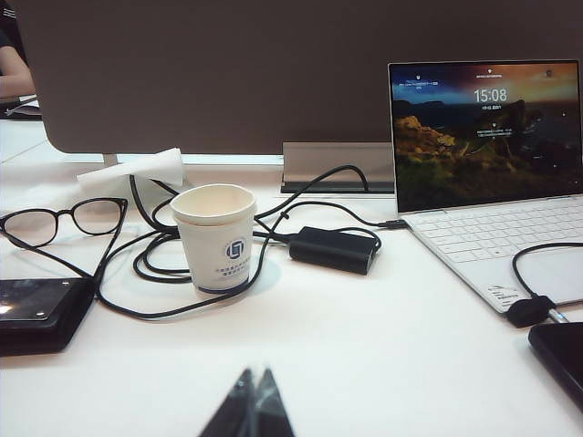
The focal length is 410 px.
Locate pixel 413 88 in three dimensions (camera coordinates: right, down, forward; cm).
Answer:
(16.1, -17.2, 54.5)

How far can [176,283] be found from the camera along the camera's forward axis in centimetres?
42.2

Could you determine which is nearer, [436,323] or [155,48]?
[436,323]

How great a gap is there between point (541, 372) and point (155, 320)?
0.318 m

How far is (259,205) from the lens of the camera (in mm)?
597

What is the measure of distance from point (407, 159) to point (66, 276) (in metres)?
0.428

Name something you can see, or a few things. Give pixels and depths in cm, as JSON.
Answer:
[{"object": "paper cup", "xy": [214, 237], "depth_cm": 35.6}, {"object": "charger plug", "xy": [529, 310], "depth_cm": 35.7}]

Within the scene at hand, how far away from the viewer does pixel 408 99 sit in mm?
544

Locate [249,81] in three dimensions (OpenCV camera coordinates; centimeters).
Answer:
(-6.9, -22.6, 68.6)

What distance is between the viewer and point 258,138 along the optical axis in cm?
72.9

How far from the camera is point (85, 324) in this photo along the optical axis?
1.209ft

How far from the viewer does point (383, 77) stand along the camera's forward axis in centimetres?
67.5

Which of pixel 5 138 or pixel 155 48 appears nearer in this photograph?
pixel 155 48

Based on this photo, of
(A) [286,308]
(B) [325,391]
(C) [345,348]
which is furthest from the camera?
(A) [286,308]

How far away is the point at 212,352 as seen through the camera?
0.335 metres

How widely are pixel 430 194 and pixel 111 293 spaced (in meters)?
0.407

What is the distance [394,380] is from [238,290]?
6.44 inches

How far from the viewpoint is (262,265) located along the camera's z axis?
1.483 ft
